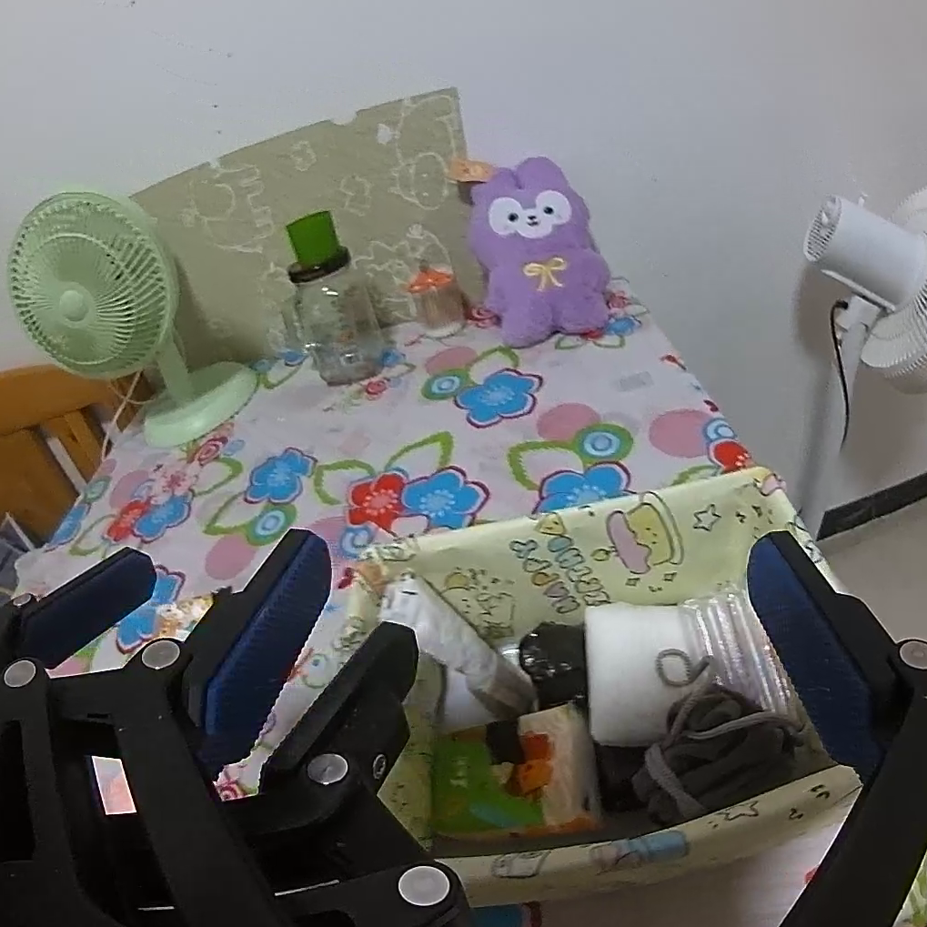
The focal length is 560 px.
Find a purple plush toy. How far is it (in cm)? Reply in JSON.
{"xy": [539, 258], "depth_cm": 58.5}
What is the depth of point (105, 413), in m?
0.71
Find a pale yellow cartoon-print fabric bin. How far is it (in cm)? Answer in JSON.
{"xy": [666, 546], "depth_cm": 25.3}
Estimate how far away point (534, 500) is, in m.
0.40
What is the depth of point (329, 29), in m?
0.54
